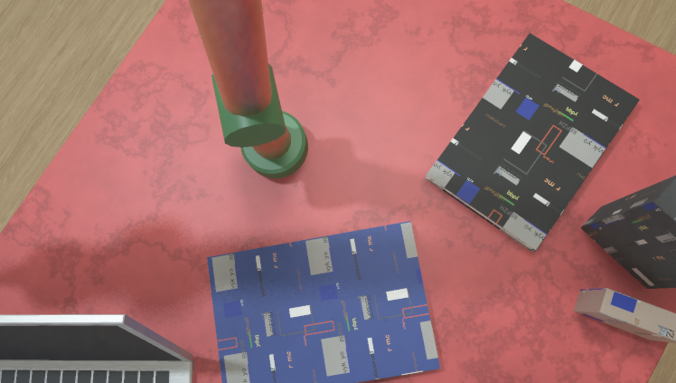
Depth of the box at pixel x=661, y=234 from the viewer?
A) 112.0 centimeters
B) 51.0 centimeters
C) 245.9 centimeters
B
What distance separates the spot at pixel x=312, y=358 from the camera?
A) 110.2 centimeters
B) 193.9 centimeters
C) 341.3 centimeters
D) 62.6 centimeters
D
I need the actual distance from the spot at pixel x=120, y=380 to the box at pixel x=661, y=234, not the on-screen one.
A) 59.9 centimeters
B) 131.6 centimeters
C) 289.2 centimeters
A
What's the depth of the book at pixel x=531, y=141 in this frame?
A) 31.6 centimeters
B) 65.4 centimeters
C) 45.4 centimeters
B
Report the depth value at the spot at pixel x=120, y=380.
A) 63.8 centimeters
B) 137.8 centimeters
C) 43.4 centimeters
D) 93.7 centimeters
A
